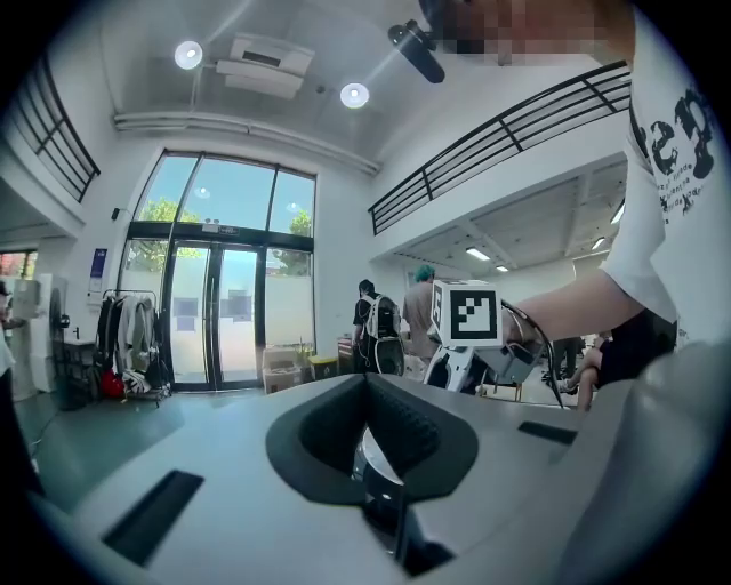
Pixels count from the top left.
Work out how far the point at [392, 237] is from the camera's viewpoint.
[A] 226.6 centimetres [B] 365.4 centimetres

[B]

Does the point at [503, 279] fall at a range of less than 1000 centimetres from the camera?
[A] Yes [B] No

[A]

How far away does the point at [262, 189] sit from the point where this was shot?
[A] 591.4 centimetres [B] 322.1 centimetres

[B]

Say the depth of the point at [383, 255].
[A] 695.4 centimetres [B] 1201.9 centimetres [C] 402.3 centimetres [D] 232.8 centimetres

[C]

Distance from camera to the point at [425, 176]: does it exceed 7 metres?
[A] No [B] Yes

[A]

